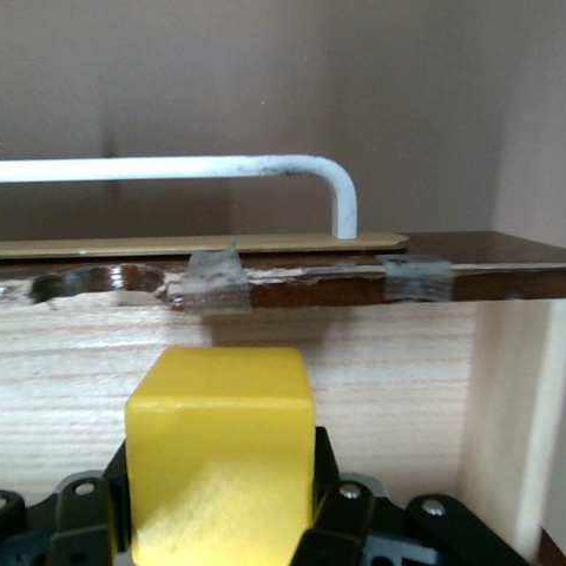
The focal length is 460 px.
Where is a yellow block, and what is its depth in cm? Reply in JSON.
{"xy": [221, 418], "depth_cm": 12.1}
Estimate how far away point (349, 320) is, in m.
0.221
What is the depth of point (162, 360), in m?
0.148
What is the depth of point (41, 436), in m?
0.228
